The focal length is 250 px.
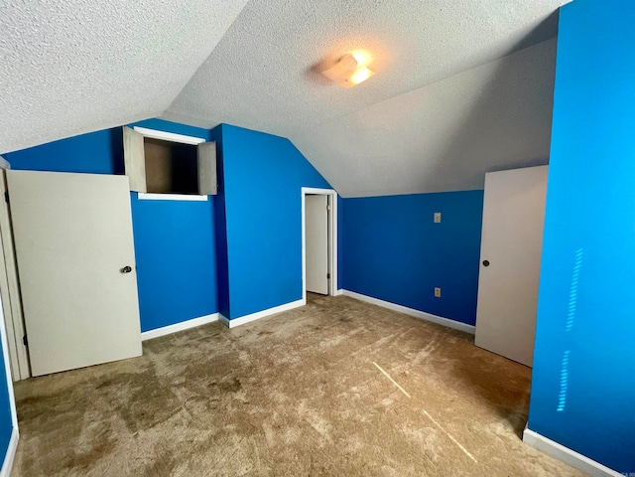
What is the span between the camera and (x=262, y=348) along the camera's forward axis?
262 centimetres

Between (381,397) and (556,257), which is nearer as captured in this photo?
(556,257)

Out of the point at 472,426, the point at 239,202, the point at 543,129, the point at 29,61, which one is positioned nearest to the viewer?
the point at 29,61

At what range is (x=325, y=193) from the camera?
4160 mm

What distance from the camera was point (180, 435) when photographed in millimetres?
1585

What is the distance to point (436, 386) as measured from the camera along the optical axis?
202 cm

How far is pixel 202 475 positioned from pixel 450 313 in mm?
2898

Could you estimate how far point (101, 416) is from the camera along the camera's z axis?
5.69ft

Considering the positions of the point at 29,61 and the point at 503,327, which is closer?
the point at 29,61

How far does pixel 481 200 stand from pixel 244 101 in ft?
8.89

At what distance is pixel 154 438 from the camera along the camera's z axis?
1.56m

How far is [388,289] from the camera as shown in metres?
3.79

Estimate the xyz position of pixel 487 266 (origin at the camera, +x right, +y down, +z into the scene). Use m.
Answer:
(1.72, 0.29, 2.53)

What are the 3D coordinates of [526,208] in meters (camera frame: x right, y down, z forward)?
(1.87, -0.27, 2.24)

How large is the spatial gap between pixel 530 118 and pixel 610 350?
168 centimetres

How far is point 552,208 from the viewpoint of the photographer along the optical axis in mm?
1366

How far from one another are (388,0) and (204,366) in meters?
2.98

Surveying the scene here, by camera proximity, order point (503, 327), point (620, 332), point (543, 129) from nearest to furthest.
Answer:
1. point (620, 332)
2. point (543, 129)
3. point (503, 327)

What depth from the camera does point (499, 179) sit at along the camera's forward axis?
2387mm

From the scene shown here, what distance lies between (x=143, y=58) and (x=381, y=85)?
171cm

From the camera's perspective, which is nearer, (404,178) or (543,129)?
(543,129)

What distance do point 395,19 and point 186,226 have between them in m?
2.81

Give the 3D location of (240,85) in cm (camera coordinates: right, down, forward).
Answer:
(-64, -127, 210)
